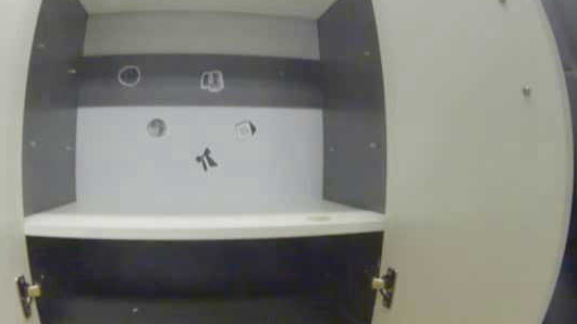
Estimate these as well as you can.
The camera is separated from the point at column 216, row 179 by 26.5 inches.
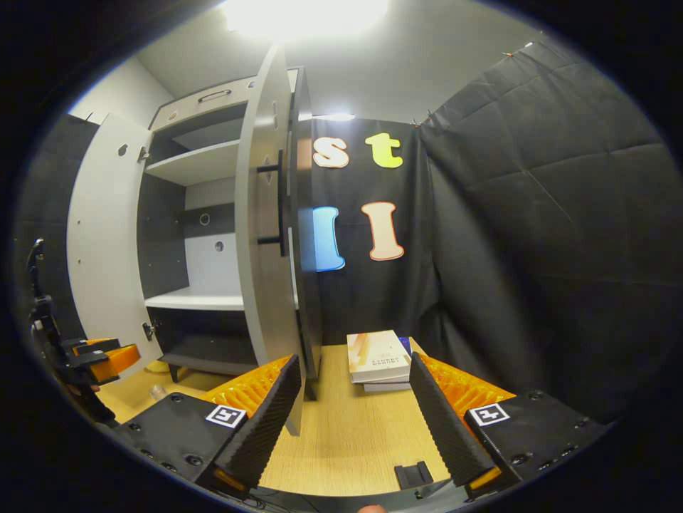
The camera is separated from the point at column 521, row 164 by 20.1 inches.
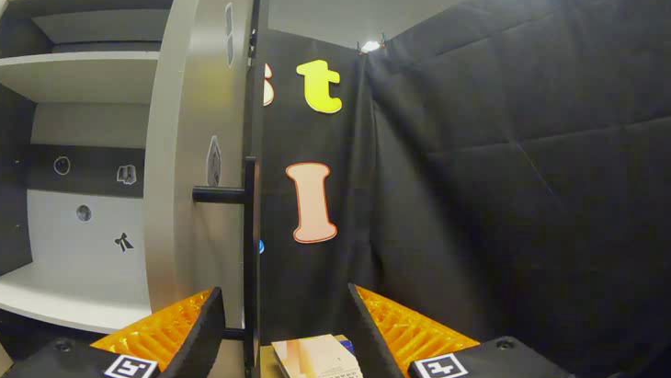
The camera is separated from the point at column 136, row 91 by 15.8 inches.
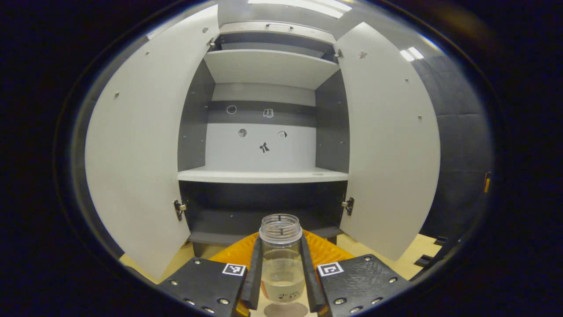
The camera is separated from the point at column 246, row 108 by 22.6 inches.
